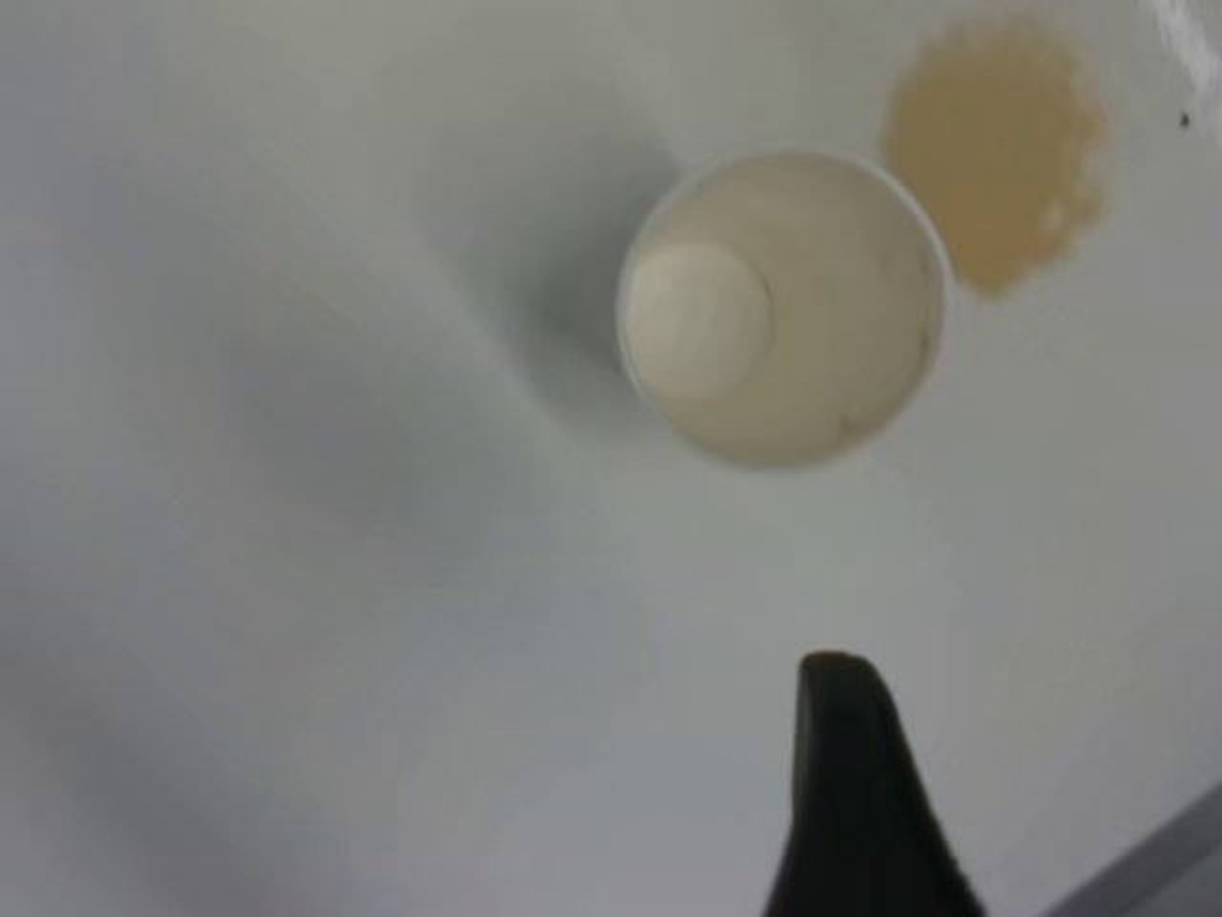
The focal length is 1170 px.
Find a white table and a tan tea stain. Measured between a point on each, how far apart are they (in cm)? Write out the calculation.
White table: pixel (287, 574), depth ≈ 41.3 cm
Tan tea stain: pixel (997, 153), depth ≈ 44.6 cm
Offset in the image plane ≈ 30.3 cm
Depth offset = 44.6 - 41.3 = 3.3 cm
Distance = sqrt(offset in the image plane^2 + depth offset^2) = sqrt(30.3^2 + 3.3^2) = 30.5 cm
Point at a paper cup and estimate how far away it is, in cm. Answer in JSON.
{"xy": [781, 310], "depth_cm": 42.3}
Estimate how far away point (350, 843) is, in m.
0.425
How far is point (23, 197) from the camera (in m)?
0.390
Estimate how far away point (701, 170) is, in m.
0.388
